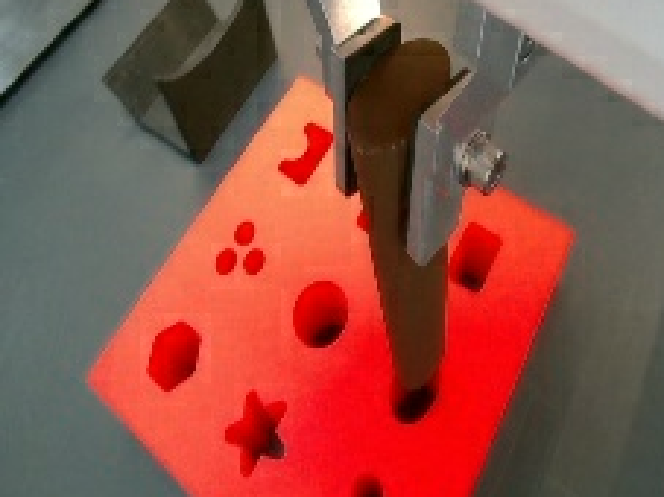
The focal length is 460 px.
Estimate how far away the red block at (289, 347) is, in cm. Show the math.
Actual size: about 22.7 cm
Edges: (159, 275), (483, 456)
Size in the image = sqrt((483 - 159)^2 + (456 - 275)^2) = 371 px
Depth = focal length * actual size / size in the image = 460 * 22.7 / 371 = 28.1 cm
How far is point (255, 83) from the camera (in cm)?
44.0
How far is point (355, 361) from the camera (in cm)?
27.6
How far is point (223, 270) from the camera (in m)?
0.32
